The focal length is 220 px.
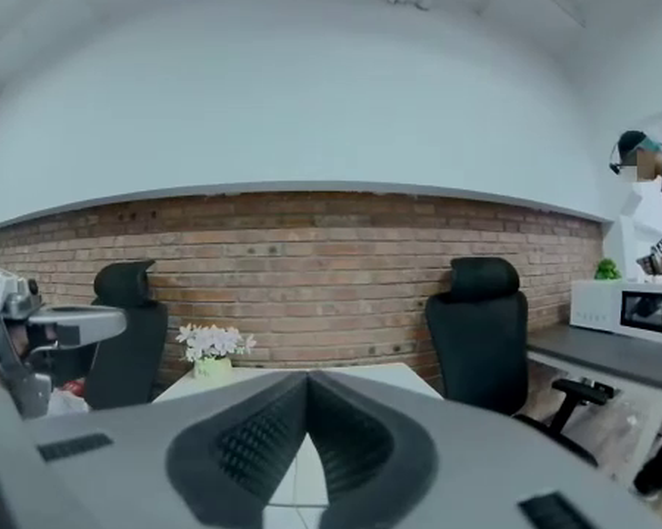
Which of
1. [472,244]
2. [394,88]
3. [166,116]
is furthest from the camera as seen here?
[472,244]

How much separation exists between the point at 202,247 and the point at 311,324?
535 millimetres

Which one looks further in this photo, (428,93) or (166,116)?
(428,93)

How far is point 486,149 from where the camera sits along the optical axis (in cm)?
85.8

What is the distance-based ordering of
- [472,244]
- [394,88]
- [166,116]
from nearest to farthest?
[166,116] → [394,88] → [472,244]

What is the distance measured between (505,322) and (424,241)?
19.12 inches

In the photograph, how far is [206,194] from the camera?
81.3cm

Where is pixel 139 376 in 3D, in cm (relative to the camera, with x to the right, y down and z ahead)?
(-58.4, 35.8, 49.7)

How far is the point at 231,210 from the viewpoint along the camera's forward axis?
2.706 feet

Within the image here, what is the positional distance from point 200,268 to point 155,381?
45.1cm

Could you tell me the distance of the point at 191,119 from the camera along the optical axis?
676 mm

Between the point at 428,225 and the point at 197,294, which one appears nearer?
the point at 197,294

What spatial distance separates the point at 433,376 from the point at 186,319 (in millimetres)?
1085

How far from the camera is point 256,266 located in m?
0.827

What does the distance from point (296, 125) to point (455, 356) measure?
1.050 metres

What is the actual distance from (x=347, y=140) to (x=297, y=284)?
0.580m

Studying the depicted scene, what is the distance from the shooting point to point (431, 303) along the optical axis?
0.829 m

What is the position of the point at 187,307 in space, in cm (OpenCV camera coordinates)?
(-57.3, 17.9, 77.5)

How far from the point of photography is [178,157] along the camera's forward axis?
26.19 inches

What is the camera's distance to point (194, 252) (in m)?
0.794

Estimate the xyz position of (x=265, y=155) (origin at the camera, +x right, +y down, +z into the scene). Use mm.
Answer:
(-227, -392, 716)

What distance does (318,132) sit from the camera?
74.9 centimetres

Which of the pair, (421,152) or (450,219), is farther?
(450,219)
